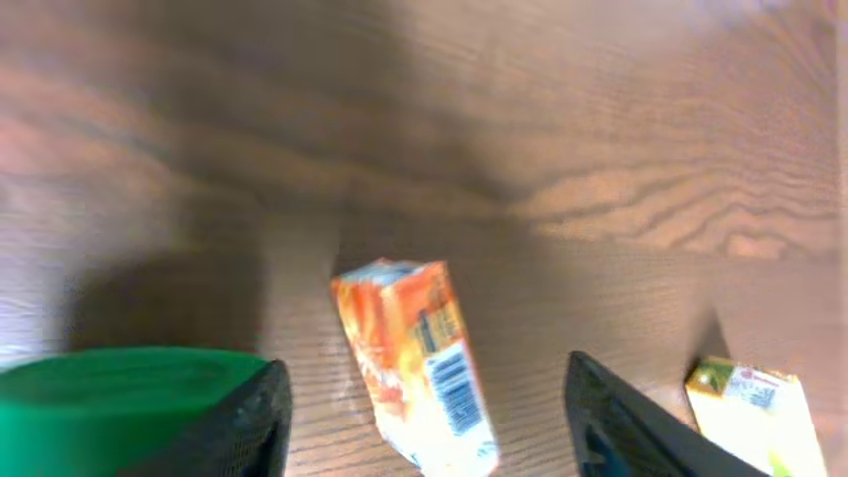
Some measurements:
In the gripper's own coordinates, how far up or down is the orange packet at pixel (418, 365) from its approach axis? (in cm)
down 2.1 centimeters
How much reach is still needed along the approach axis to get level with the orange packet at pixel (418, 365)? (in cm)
3.3 centimeters
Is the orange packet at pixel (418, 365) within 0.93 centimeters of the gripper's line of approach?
no
